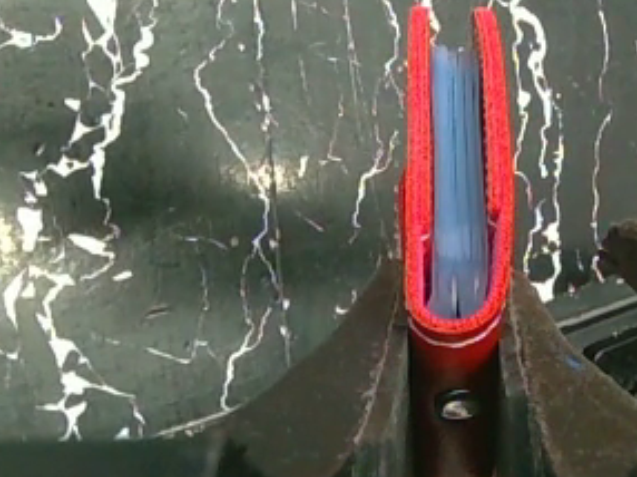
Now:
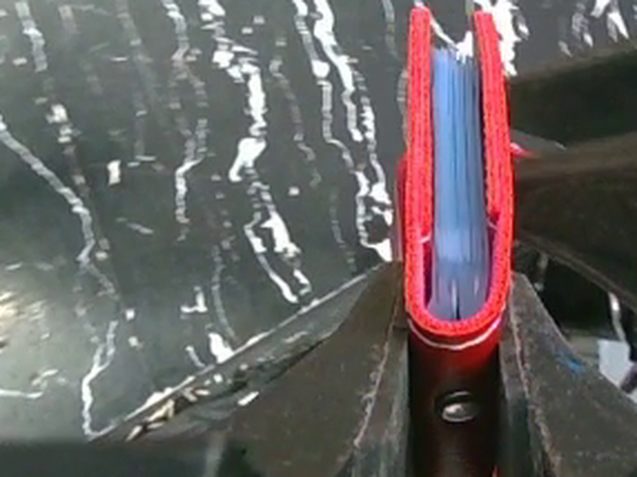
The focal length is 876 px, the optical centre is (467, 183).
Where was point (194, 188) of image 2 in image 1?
[373, 195]
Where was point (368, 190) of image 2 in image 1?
[542, 228]
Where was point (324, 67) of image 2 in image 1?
[526, 98]
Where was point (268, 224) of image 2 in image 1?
hidden
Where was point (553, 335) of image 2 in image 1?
on the gripper
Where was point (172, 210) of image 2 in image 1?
[349, 213]
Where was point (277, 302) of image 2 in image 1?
hidden
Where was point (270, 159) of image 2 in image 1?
hidden
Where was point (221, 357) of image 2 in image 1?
hidden
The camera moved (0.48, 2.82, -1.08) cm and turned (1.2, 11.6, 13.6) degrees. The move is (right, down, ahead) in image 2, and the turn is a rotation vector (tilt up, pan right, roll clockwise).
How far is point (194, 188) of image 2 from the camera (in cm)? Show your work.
In image 1: (373, 195)
Lens distortion: small
With the camera's turn undone = (373, 195) rotated by (-1.2, -11.6, -13.6) degrees = (197, 259)
Disparity in y = 259 − 188 = 71 px
Pixels from centre = 259 − 183 = 76 px
Depth = (focal length × move down − pixels from centre × move ahead) ÷ disparity = (876 × 2.82 − 76 × (-1.08)) ÷ 71 = (2470.32 − (-82.08)) ÷ 71 = 2552.4 ÷ 71 = 35.9 cm
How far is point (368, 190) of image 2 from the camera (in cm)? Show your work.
In image 1: (542, 228)
Lens distortion: small
With the camera's turn undone = (542, 228) rotated by (-1.2, -11.6, -13.6) degrees = (376, 249)
Disparity in y = 249 − 190 = 59 px
Pixels from centre = 249 − 183 = 66 px
Depth = (focal length × move down − pixels from centre × move ahead) ÷ disparity = (876 × 2.82 − 66 × (-1.08)) ÷ 59 = (2470.32 − (-71.28)) ÷ 59 = 2541.6 ÷ 59 = 43.1 cm
